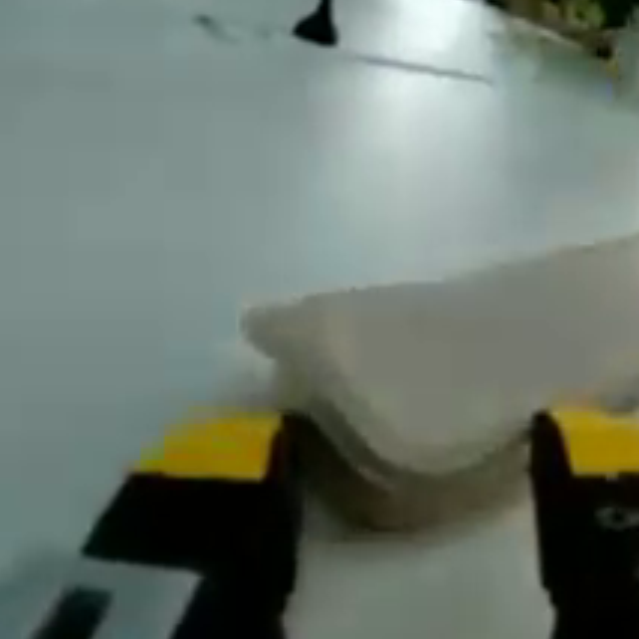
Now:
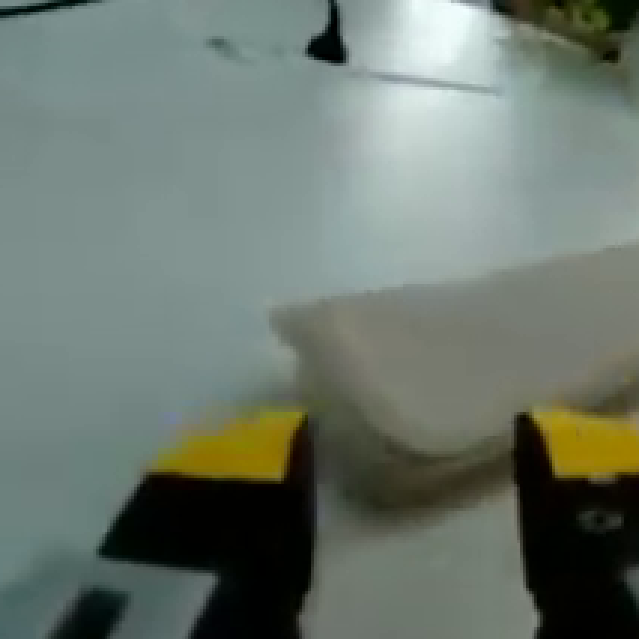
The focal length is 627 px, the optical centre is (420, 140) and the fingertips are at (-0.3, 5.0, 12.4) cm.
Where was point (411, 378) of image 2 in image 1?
[396, 382]
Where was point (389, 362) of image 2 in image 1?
[372, 367]
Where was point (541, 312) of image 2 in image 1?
[535, 308]
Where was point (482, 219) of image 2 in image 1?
[472, 212]
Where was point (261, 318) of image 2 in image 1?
[238, 321]
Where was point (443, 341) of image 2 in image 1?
[429, 341]
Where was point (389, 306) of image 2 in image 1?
[375, 303]
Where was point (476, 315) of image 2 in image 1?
[465, 311]
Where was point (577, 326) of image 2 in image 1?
[573, 324]
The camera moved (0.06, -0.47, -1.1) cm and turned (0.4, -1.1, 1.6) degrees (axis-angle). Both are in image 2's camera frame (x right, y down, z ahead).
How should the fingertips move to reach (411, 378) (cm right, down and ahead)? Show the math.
In image 1: (396, 382)
Lens distortion: too large to triangulate
Estimated depth ≈ 12.9 cm
Right of the camera ≈ -0.2 cm
Down from the camera ≈ 5.2 cm
From the fingertips = (right, down, depth) - fingertips = (-0.2, 5.2, 12.9) - (-0.3, 5.0, 12.4) = (0.1, 0.2, 0.5) cm
Is that point where the fingertips would close? yes
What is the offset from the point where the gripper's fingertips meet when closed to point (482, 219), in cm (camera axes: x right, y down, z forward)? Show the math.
In image 1: (472, 212)
Lens distortion: small
With the camera's turn undone = (472, 212) rotated by (-0.4, 1.1, -1.6) degrees = (486, 215)
Disparity in x = 486 - 482 = 4 px, too small to triangulate
Estimated depth ≈ 31.0 cm
Right of the camera = (x - centre x) * depth / focal length = (482 - 420) * 31.0 / 627 = 3.1 cm
Down from the camera = (y - centre y) * depth / focal length = (219 - 140) * 31.0 / 627 = 3.9 cm
From the fingertips = (right, down, depth) - fingertips = (3.1, 3.9, 31.0) - (-0.3, 5.0, 12.4) = (3.4, -1.1, 18.6) cm
Is that point where the fingertips would close? no
